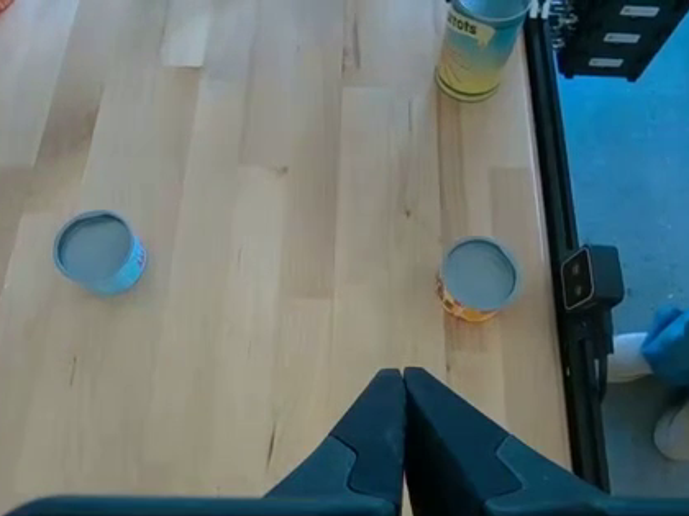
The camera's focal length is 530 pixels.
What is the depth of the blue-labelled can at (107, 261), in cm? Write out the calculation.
Physical size ≈ 7.3 cm
Edge pixels: (68, 222), (132, 286)
Size in pixels = √((132 - 68)² + (286 - 222)²) = 91 px
Distance from the camera = focal length × physical size / size in pixels = 530 × 7.3 / 91 = 42.5 cm
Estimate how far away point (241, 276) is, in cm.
46.1
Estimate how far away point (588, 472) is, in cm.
40.9
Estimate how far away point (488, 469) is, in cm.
6.5
